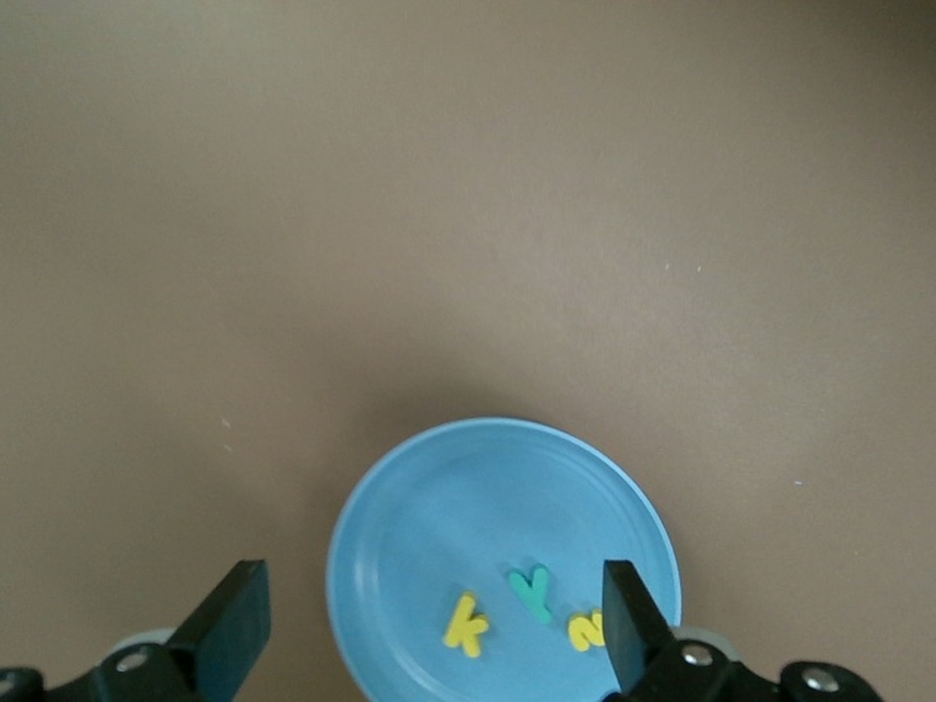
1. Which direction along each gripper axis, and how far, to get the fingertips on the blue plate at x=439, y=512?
left 1.0cm, down 4.4cm, forward 16.8cm
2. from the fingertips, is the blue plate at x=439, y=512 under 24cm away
yes
